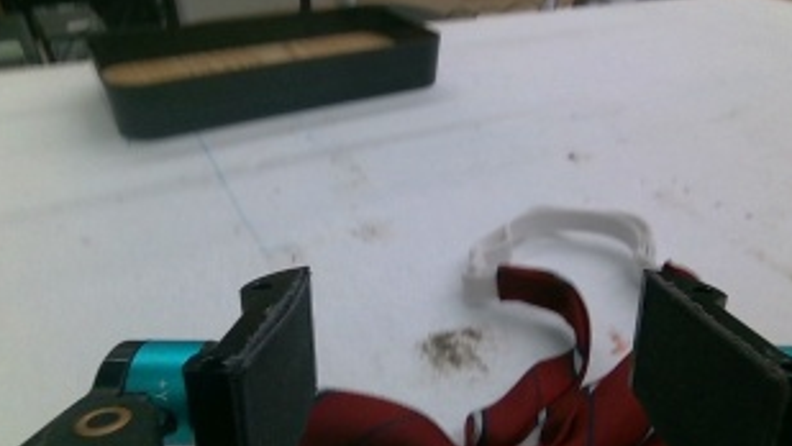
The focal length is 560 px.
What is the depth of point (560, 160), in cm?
29.3
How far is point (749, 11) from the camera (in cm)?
57.2
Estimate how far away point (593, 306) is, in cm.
20.2
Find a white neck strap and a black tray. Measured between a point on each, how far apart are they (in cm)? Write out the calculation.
White neck strap: at (575, 226), depth ≈ 22.9 cm
Black tray: at (262, 83), depth ≈ 30.5 cm
Gap across the image ≈ 17.3 cm
Depth gap = 30.5 - 22.9 = 7.6 cm
Distance = sqrt(gap across the image^2 + depth gap^2) = sqrt(17.3^2 + 7.6^2) = 18.9 cm
